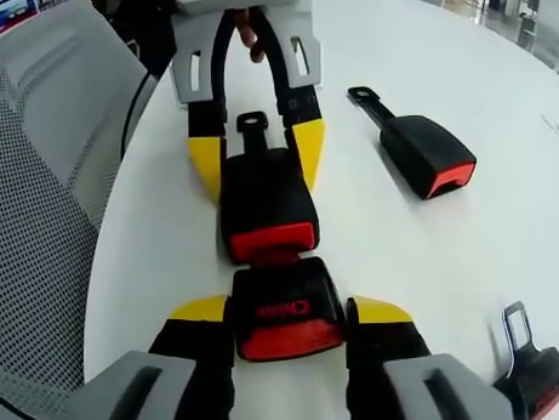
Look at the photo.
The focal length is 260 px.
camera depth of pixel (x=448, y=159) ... 0.147 m
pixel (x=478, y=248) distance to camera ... 0.136 m
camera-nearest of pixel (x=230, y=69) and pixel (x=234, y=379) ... pixel (x=234, y=379)
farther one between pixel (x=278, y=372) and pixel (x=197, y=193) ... pixel (x=197, y=193)
